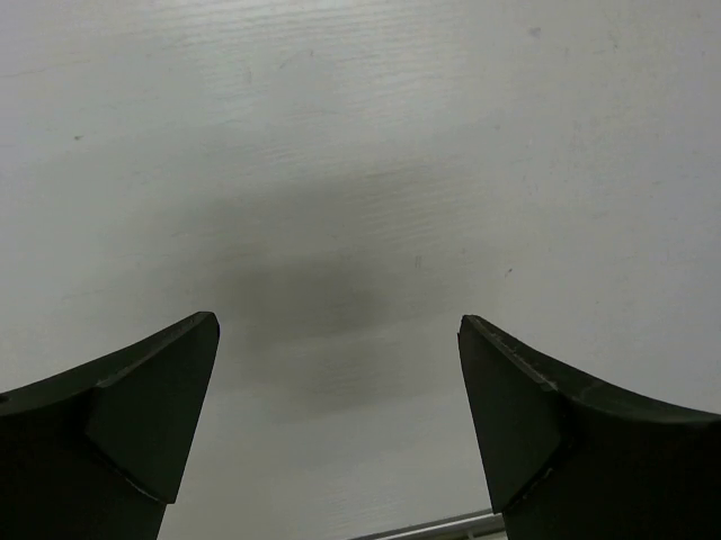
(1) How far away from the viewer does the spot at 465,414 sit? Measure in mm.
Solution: approximately 280 mm
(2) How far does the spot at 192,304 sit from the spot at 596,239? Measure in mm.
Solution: approximately 220 mm
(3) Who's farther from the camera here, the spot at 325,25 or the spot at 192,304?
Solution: the spot at 192,304
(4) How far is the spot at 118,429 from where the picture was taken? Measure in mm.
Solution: approximately 90 mm
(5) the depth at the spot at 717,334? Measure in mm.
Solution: approximately 276 mm
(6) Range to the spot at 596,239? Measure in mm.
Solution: approximately 240 mm
